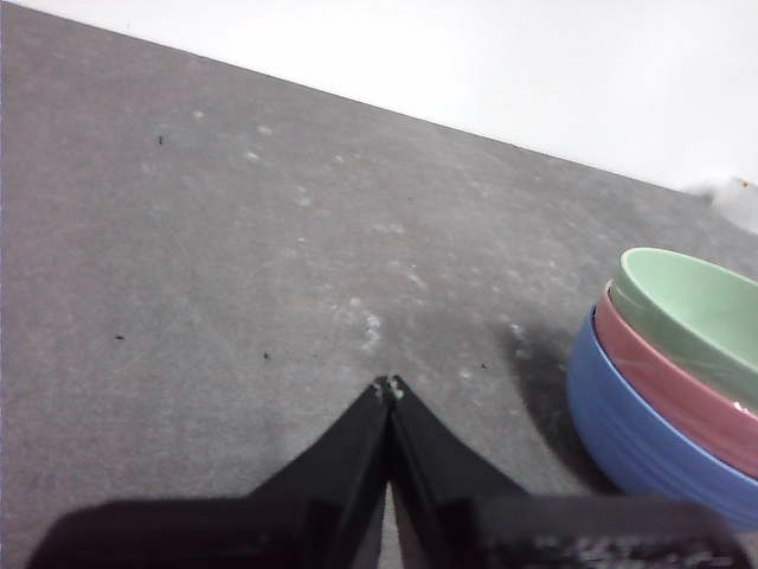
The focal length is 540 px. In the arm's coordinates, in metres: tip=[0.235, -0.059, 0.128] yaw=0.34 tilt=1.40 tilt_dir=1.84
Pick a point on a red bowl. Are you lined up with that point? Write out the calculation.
Red bowl: pixel (675, 384)
Where the gripper would land if lowered straight down: below the picture
Offset right in the picture ~ 0.150 m
Offset up in the picture ~ 0.098 m
Picture right, in the arm's axes = (cos(yaw), sin(yaw)) = (cos(0.34), sin(0.34)) = (0.943, 0.333)
Picture up, in the arm's axes = (-sin(yaw), cos(yaw)) = (-0.333, 0.943)
Move = offset right * picture right + offset up * picture up = 0.150 * (0.943, 0.333) + 0.098 * (-0.333, 0.943) = (0.109, 0.142) m
New position = tip + move = (0.235, -0.059) + (0.109, 0.142) = (0.344, 0.083) m
Distance to move = sqrt(0.109**2 + 0.142**2) = 0.179 m
Lined up (within 0.02 m)? 0.179 >= 0.02, so no
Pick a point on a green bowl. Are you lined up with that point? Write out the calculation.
Green bowl: pixel (693, 313)
Where the gripper would land if lowered straight down: below the picture
Offset right in the picture ~ 0.227 m
Offset up in the picture ~ 0.205 m
Picture right, in the arm's axes = (cos(yaw), sin(yaw)) = (cos(0.34), sin(0.34)) = (0.943, 0.333)
Picture up, in the arm's axes = (-sin(yaw), cos(yaw)) = (-0.333, 0.943)
Move = offset right * picture right + offset up * picture up = 0.227 * (0.943, 0.333) + 0.205 * (-0.333, 0.943) = (0.146, 0.269) m
New position = tip + move = (0.235, -0.059) + (0.146, 0.269) = (0.381, 0.210) m
Distance to move = sqrt(0.146**2 + 0.269**2) = 0.306 m
Lined up (within 0.02 m)? 0.306 >= 0.02, so no
